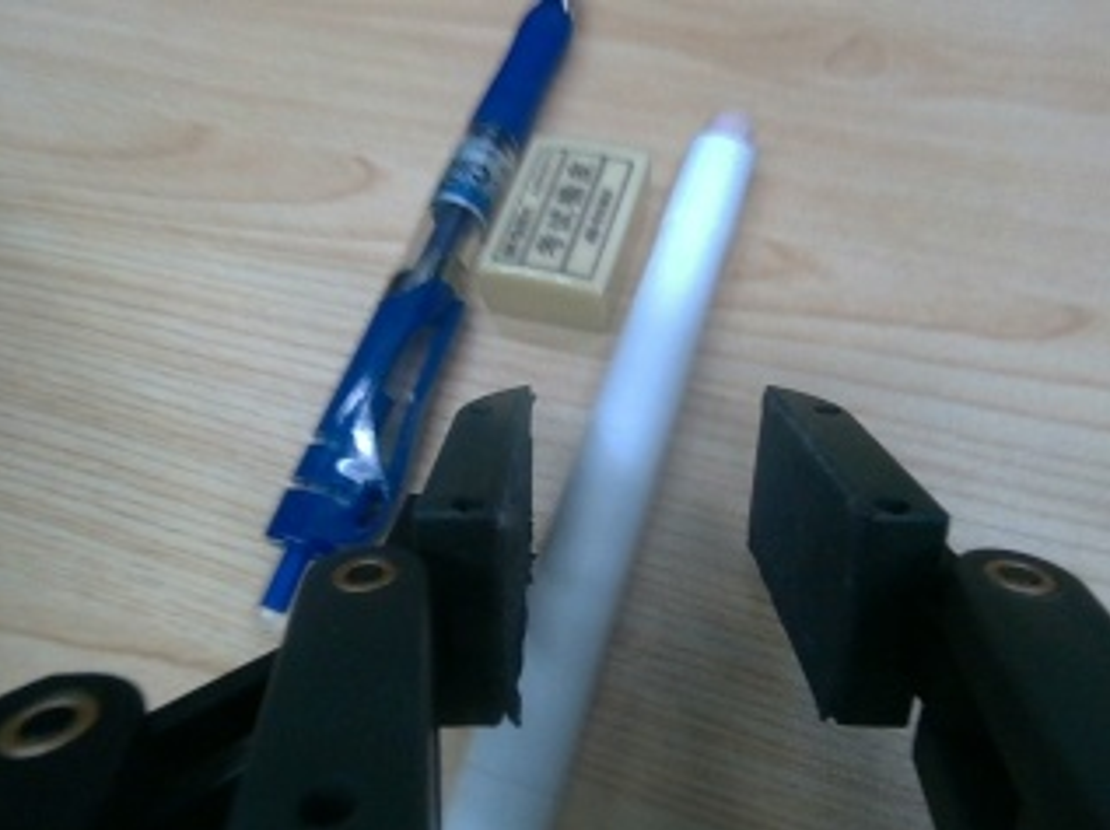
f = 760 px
the small eraser long side:
0.033 m
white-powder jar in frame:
no
